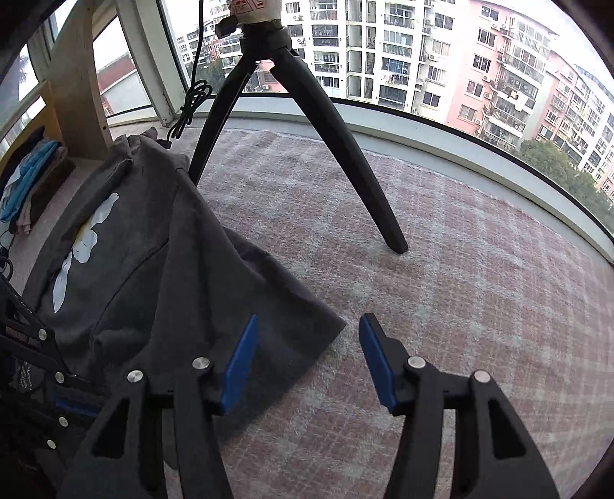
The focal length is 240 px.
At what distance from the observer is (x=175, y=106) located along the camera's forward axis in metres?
0.32

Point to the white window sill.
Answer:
(461, 142)

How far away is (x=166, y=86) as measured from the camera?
0.29m

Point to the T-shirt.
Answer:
[154,269]

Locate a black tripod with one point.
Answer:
[345, 154]

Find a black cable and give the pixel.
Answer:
(192,104)
